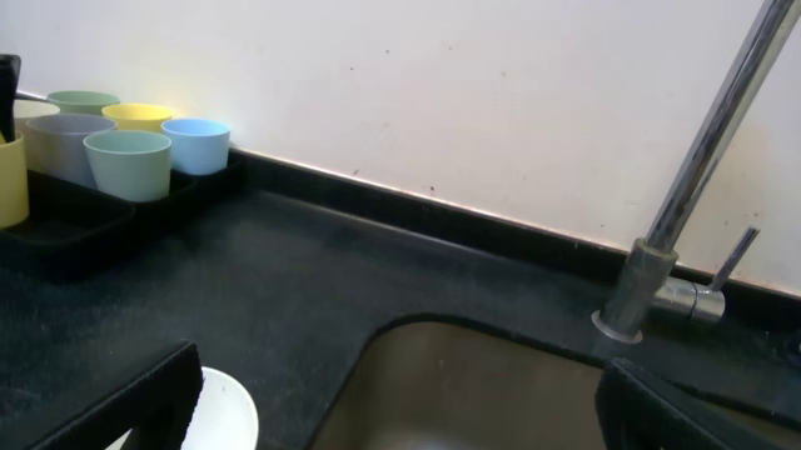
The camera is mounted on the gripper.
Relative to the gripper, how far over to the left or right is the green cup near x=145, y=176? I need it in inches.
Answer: Left 10.2 in.
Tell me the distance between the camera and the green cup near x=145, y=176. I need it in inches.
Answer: Approx. 16.1 in.
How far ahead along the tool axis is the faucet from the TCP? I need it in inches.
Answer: Approx. 8.9 in.
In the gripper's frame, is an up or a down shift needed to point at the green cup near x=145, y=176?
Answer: Down.
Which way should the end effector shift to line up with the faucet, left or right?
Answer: Right.
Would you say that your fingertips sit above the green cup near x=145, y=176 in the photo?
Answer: No.
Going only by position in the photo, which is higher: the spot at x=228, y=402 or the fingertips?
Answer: The fingertips.
